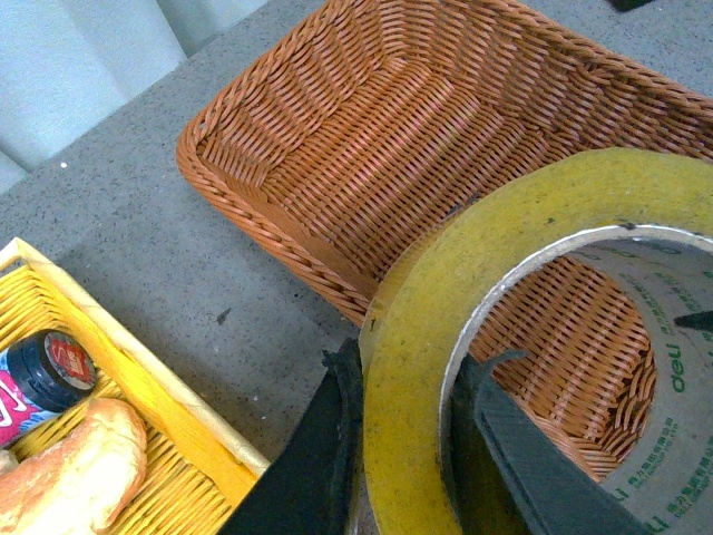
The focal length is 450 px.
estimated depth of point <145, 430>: 25 centimetres.
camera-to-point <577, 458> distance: 24 centimetres.
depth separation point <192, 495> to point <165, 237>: 7 centimetres.
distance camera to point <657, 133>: 29 centimetres.
